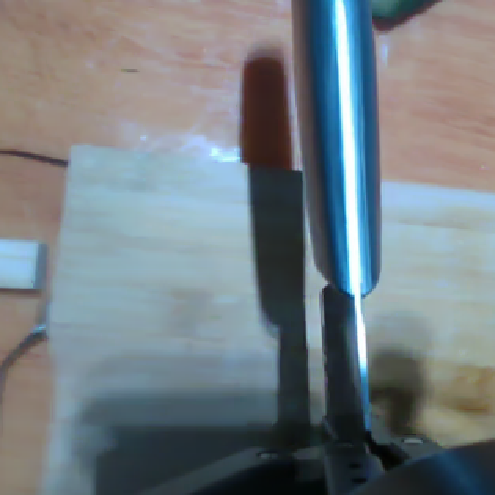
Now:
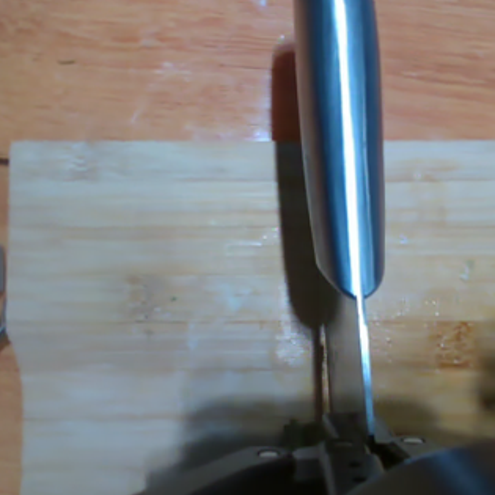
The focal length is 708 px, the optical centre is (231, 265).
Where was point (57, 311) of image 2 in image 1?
[99, 317]
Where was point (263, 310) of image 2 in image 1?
[300, 336]
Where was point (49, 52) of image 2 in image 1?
[110, 58]
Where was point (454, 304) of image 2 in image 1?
[481, 349]
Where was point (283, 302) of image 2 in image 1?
[320, 331]
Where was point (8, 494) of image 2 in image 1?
[25, 492]
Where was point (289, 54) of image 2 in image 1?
hidden
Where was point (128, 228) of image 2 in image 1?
[177, 242]
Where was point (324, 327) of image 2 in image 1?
hidden
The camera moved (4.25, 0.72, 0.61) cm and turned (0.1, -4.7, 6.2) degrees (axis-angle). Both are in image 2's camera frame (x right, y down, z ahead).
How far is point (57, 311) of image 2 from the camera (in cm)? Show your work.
Match in image 1: (99, 317)
Lens distortion: small
Without the rotation = (99, 317) rotated by (-0.1, 4.7, -6.2) degrees = (165, 328)
Disparity in x = 165 - 57 = 108 px
Pixels from centre = 165 - 231 = -66 px
Depth = (focal length · move right - pixels from centre · move ahead) / disparity = (708 · 4.25 - (-66) · 0.61) / 108 = (3009 - (-40.26)) / 108 = 3049.26 / 108 = 28.2 cm
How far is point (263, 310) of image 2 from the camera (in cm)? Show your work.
Match in image 1: (300, 336)
Lens distortion: small
Without the rotation = (300, 336) rotated by (-0.1, 4.7, -6.2) degrees = (367, 327)
Disparity in x = 367 - 263 = 104 px
Pixels from centre = 367 - 231 = 136 px
Depth = (focal length · move right - pixels from centre · move ahead) / disparity = (708 · 4.25 - 136 · 0.61) / 104 = (3009 - 82.96) / 104 = 2926.04 / 104 = 28.1 cm
